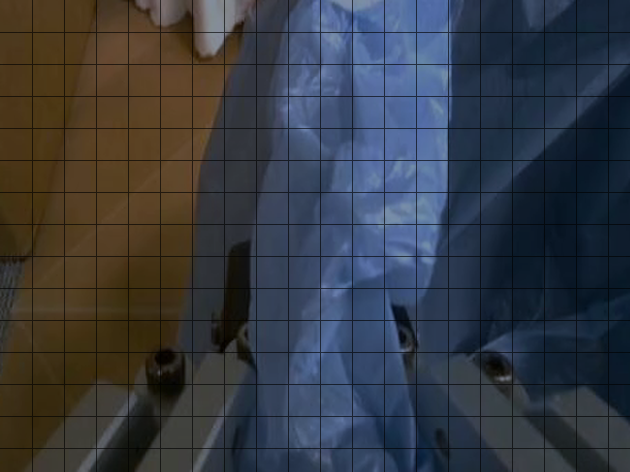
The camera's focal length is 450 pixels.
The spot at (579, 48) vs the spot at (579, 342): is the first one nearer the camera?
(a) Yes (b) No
a
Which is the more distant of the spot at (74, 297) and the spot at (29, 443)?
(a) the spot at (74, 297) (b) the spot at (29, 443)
a
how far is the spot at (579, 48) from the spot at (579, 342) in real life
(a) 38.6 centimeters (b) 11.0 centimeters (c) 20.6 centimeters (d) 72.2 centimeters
b
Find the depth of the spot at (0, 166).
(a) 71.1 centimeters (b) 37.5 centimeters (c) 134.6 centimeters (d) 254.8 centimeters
b
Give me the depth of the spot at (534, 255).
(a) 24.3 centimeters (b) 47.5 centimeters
a
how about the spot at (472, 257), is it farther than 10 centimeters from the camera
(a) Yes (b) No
a
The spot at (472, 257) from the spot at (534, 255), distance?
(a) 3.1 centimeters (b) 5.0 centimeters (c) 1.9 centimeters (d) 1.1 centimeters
a
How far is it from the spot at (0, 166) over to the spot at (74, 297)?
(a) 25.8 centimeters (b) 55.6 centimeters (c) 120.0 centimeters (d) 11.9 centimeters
d
